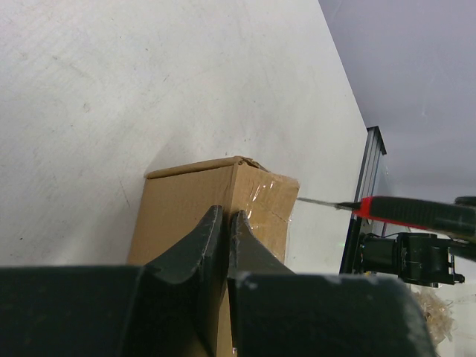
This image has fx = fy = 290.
Compared with the fingertips, the red-and-black utility knife at column 451, row 219 sits off to the side by 12.1 cm right.
Compared with the fingertips, the box at column 179, row 193 sits off to the side by 2.9 cm left.
The camera is separated from the red-and-black utility knife at column 451, row 219 by 15.6 cm.
Ignoring sideways offset, the box at column 179, row 193 is ahead of the fingertips along the tool axis by 2.4 cm.
